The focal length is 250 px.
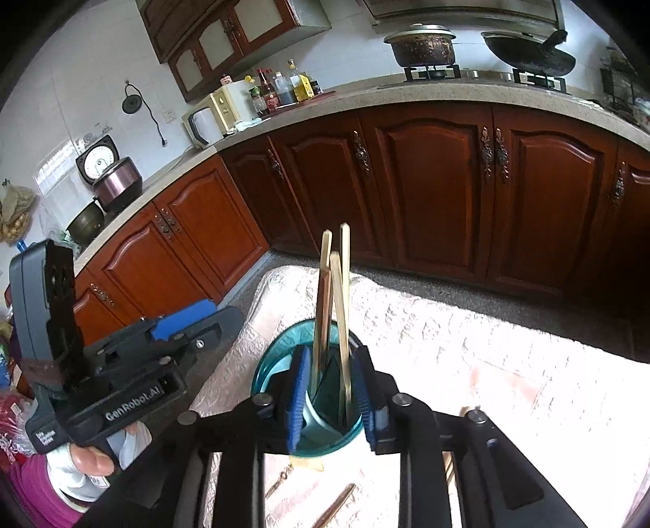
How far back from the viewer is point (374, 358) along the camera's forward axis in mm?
325

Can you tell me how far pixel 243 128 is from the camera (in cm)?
89.9

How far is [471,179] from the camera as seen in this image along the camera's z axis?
0.601m

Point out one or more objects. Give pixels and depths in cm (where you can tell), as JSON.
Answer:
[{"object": "cup", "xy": [267, 365], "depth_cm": 23.8}, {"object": "rice cooker", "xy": [115, 183]}, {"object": "table", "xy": [466, 357], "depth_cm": 25.9}]

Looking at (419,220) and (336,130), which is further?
(419,220)

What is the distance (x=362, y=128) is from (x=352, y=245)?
21.88 inches

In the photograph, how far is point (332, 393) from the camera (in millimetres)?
224

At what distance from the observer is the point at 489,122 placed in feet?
1.453

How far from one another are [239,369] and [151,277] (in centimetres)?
89.4

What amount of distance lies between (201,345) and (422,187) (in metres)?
0.783

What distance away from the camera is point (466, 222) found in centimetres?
71.9

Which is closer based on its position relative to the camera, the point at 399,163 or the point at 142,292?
the point at 399,163

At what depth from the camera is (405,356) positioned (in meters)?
0.305

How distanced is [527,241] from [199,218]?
138.7cm

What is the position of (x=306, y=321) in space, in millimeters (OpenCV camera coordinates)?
(-22, 33, 236)

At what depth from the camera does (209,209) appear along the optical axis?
1.117m

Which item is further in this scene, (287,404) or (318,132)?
(318,132)

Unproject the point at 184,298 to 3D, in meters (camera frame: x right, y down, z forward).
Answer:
(-0.736, 0.061, 1.114)
